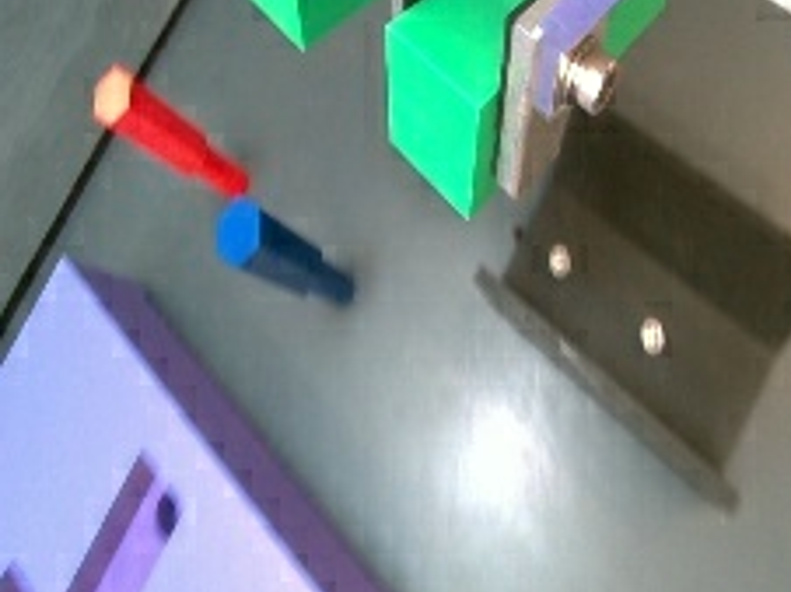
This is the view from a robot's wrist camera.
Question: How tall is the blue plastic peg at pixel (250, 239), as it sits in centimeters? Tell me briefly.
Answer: The blue plastic peg at pixel (250, 239) stands 10.0 cm high.

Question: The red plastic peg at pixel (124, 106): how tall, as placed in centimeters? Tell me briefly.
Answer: The red plastic peg at pixel (124, 106) stands 10.0 cm high.

